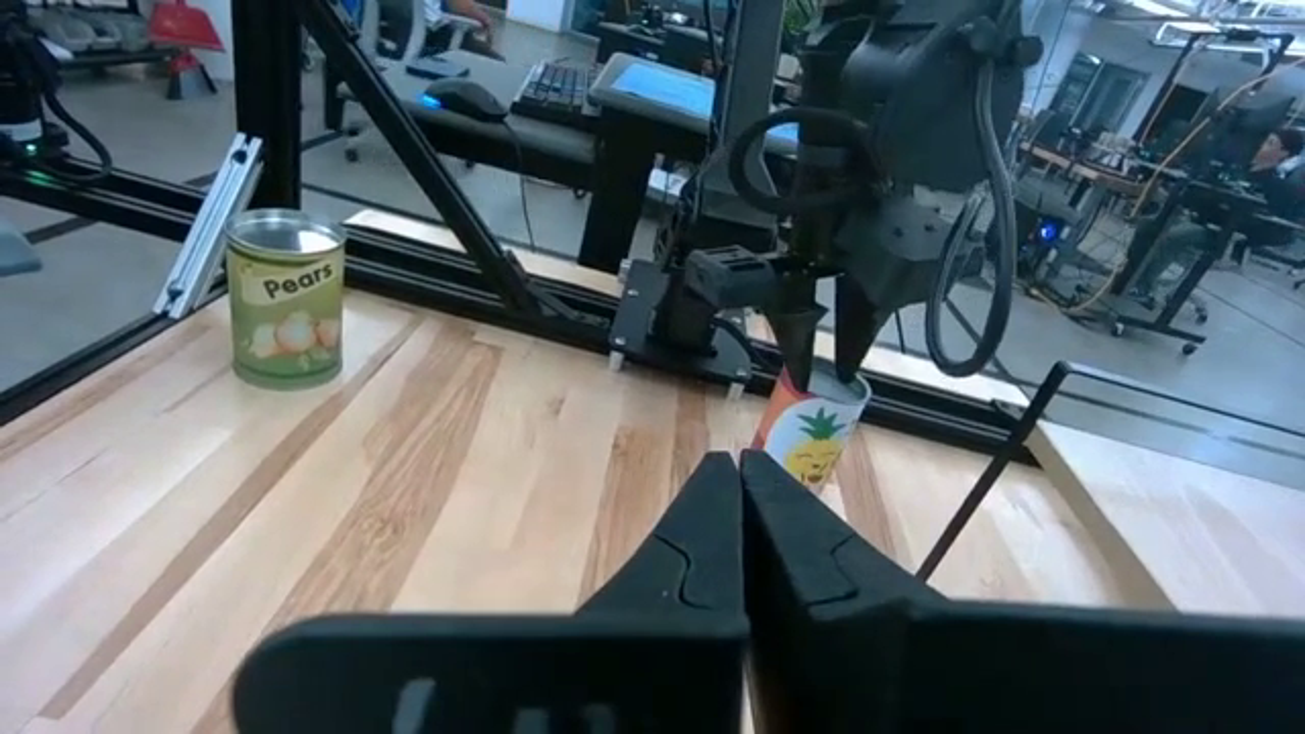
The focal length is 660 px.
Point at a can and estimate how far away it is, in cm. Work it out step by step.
Location: (282, 245)
Edges: (285, 211), (285, 388)
Apparent size = 388 − 211 = 177 px
True size ≈ 11.7 cm
Depth = focal length × true size ÷ apparent size = 660 × 11.7 ÷ 177 = 43.6 cm
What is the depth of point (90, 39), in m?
3.256
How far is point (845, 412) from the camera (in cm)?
43.6
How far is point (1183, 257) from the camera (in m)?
3.872
